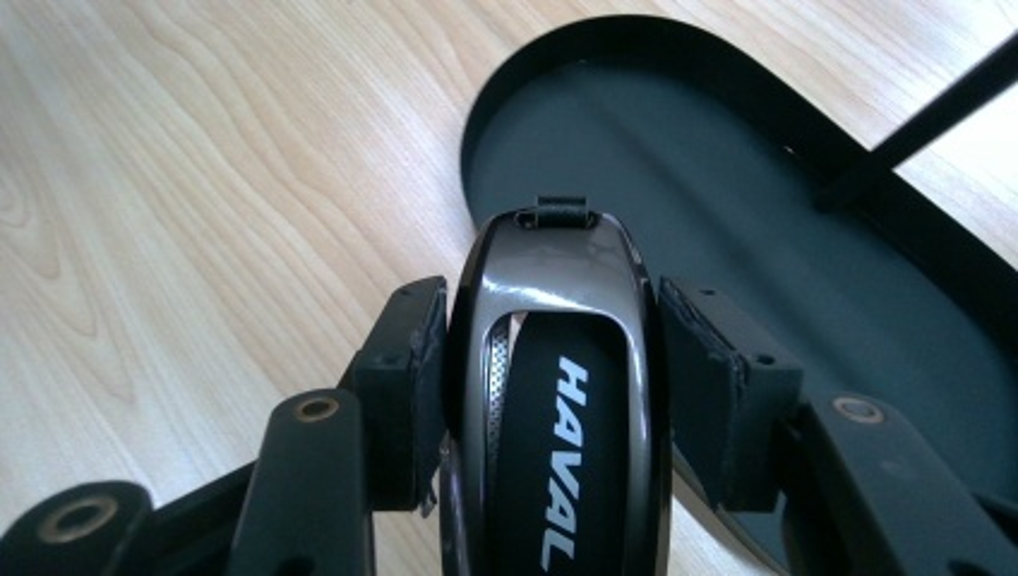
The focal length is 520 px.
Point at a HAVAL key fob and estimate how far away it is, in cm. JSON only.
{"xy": [555, 471], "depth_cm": 8.0}
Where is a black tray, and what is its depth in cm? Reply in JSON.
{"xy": [630, 116], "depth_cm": 27.0}
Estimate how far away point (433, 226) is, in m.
0.258
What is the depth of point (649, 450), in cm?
8.1
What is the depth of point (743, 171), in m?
0.259
